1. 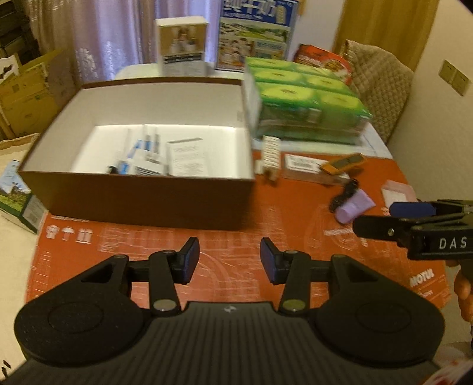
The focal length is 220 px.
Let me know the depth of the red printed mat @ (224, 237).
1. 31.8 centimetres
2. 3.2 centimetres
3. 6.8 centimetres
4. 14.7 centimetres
1.
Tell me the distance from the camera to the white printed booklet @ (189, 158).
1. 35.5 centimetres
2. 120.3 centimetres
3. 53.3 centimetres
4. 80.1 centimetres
1.
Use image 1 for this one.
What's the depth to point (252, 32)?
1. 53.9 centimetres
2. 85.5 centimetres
1.
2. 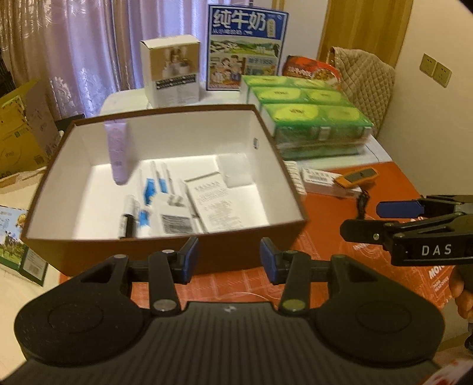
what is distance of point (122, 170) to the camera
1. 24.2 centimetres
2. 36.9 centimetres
2.
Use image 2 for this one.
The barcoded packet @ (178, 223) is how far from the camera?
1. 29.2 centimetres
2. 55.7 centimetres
1.
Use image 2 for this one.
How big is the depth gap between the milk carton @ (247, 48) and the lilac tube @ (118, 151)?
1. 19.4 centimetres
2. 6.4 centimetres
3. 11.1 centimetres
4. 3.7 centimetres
1.
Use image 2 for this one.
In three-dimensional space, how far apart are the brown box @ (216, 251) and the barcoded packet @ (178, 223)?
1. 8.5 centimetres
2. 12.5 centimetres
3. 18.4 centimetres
1.
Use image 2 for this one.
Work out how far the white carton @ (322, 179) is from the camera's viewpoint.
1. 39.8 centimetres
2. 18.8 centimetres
1.
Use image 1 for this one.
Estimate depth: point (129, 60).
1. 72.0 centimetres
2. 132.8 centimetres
2.
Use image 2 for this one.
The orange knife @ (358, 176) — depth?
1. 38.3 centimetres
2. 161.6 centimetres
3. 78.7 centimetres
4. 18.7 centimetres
1.
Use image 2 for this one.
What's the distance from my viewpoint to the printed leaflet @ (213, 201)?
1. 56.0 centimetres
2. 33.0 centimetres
2.
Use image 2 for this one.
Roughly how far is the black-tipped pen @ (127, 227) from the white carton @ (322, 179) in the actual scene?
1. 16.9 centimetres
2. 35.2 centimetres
2.
